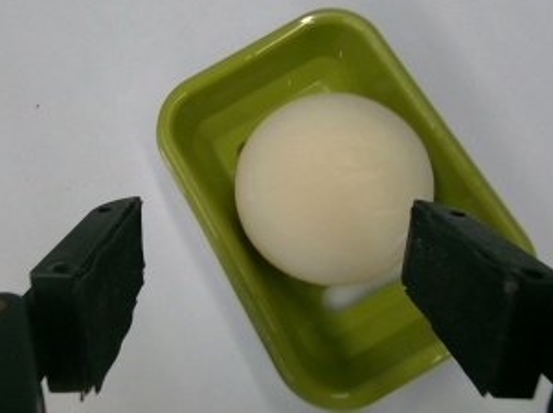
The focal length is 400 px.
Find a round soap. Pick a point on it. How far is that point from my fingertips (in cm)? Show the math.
Where the fingertips would meet: at (265, 223), depth ≈ 11.2 cm
Round soap: at (333, 188), depth ≈ 12.8 cm
Ahead = object depth − fingertip depth = 12.8 − 11.2 = 1.6 cm
Right of the fingertips ≈ 2.3 cm
Down from the fingertips ≈ -1.0 cm
Distance = √(ahead² + right² + down²) = √(1.6² + 2.3² + (-1.0)²) = 3.0 cm
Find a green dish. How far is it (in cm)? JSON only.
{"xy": [214, 118], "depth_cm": 16.5}
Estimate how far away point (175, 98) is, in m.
0.148
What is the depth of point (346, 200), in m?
0.127
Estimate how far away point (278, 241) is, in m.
0.133
